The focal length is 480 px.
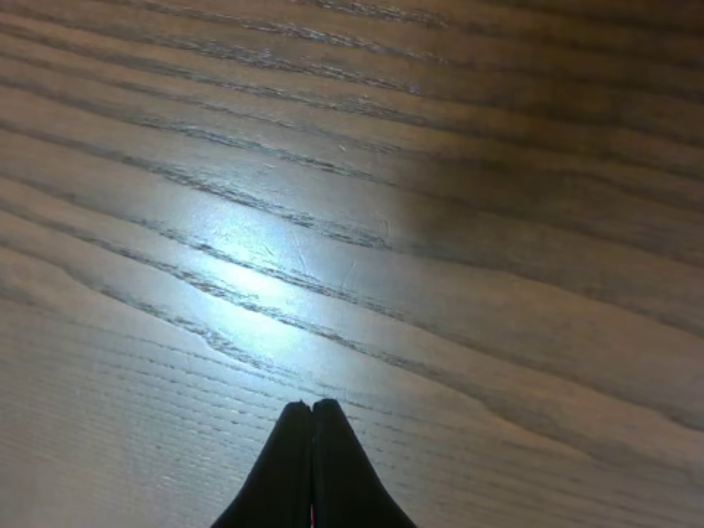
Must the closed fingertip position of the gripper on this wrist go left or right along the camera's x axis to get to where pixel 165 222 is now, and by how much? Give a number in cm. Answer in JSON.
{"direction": "left", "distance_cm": 4.4}

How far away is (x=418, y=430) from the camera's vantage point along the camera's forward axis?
15.0 centimetres

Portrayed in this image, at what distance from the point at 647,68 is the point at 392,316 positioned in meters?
0.079

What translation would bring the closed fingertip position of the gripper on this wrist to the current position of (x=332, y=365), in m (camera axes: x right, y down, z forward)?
(0.003, -0.004, 0.050)

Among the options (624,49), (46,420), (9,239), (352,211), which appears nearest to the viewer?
(624,49)

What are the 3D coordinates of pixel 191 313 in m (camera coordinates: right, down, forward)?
(-0.050, 0.015, 0.144)

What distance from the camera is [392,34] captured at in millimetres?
103

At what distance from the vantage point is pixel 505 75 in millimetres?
103

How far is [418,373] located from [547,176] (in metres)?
0.064

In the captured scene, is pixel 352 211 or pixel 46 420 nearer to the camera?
pixel 352 211

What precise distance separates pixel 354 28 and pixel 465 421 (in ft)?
0.366

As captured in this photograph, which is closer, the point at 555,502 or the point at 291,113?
the point at 291,113

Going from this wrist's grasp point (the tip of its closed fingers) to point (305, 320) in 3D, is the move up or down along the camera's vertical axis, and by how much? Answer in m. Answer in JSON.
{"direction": "up", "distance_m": 0.018}

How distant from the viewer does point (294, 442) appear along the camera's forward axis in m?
0.074

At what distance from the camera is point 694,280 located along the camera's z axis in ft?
0.381

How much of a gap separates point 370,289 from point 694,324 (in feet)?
0.254

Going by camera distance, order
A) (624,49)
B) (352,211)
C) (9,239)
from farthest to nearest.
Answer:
(9,239) > (352,211) > (624,49)

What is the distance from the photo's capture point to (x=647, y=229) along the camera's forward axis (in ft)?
0.370

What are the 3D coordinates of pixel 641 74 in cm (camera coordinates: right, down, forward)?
(5.7, -3.8, 10.0)

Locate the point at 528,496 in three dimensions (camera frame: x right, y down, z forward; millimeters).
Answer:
(55, 73, 154)

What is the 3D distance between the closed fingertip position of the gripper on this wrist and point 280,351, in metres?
0.052

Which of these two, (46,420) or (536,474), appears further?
(46,420)

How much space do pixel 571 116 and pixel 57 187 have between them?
136mm

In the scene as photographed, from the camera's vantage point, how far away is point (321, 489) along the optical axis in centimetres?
6.1

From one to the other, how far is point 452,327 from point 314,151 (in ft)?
0.195

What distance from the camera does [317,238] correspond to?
0.126m

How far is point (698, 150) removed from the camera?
0.104 m
